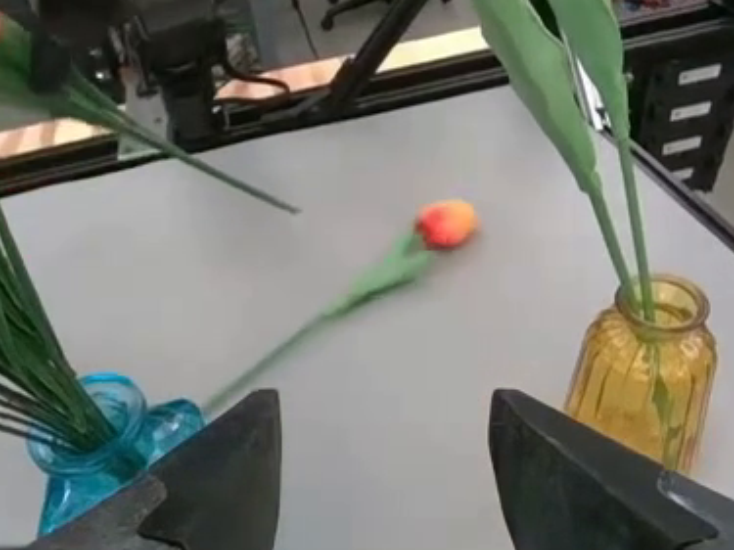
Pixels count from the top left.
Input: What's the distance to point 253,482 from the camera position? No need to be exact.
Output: Roughly 8 centimeters from the viewpoint.
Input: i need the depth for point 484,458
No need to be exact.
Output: It's 35 centimeters away.
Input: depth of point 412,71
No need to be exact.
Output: Close to 71 centimeters.
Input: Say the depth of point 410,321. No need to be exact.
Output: Its depth is about 44 centimeters.
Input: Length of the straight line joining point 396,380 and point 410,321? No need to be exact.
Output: Estimated: 5 centimeters.
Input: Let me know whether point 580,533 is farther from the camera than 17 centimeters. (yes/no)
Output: No
